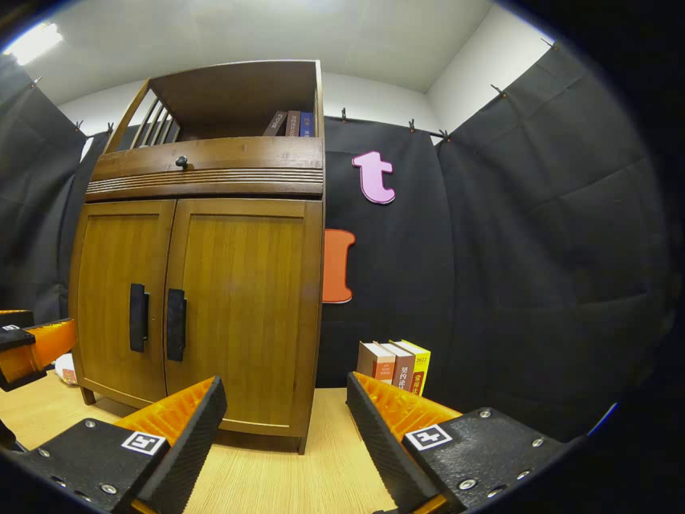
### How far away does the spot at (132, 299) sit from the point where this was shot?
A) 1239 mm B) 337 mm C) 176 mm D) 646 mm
B) 337 mm

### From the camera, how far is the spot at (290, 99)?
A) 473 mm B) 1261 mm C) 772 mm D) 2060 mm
C) 772 mm

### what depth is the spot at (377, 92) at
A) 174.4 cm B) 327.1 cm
A) 174.4 cm

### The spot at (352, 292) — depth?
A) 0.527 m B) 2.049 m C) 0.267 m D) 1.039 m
D) 1.039 m

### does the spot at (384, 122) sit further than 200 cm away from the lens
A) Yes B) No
B) No

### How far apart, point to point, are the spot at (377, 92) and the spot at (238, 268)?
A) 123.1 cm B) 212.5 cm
B) 212.5 cm

